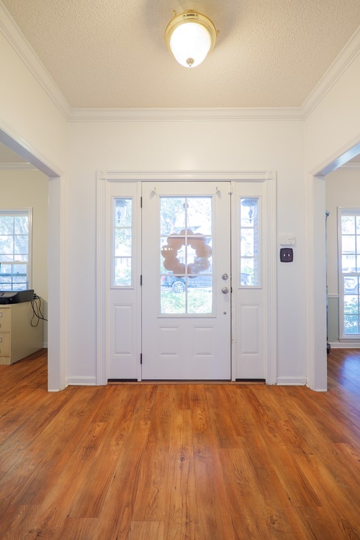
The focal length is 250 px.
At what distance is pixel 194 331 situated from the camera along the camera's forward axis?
109 inches

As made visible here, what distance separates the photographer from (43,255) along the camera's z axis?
13.2ft

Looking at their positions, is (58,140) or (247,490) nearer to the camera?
(247,490)

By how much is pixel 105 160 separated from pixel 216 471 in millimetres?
2865

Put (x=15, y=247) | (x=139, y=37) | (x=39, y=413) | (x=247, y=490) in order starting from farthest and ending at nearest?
(x=15, y=247) > (x=39, y=413) > (x=139, y=37) > (x=247, y=490)

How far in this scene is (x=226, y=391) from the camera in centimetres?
255

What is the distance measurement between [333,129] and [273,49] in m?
0.82

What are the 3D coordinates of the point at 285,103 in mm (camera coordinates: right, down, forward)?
(1075, -1700, 2594)

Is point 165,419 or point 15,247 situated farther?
point 15,247

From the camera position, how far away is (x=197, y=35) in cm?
168

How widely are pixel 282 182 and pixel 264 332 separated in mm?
1618

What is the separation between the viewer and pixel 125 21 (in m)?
1.73

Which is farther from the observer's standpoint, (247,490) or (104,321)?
(104,321)

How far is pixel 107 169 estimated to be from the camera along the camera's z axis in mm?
2725

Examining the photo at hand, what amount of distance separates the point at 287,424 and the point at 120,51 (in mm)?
3198

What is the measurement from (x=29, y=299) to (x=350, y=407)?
13.4ft

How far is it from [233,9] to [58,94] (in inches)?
66.7

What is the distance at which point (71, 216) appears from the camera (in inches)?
108

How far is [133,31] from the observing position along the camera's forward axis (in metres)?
1.80

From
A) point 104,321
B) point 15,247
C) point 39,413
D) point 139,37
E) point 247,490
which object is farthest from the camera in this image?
point 15,247

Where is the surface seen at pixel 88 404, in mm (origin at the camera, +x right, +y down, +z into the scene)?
(-842, 1228, 2330)

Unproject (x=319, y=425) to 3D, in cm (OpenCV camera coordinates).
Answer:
(109, 122, 200)

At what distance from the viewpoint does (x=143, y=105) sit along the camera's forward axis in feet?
8.59
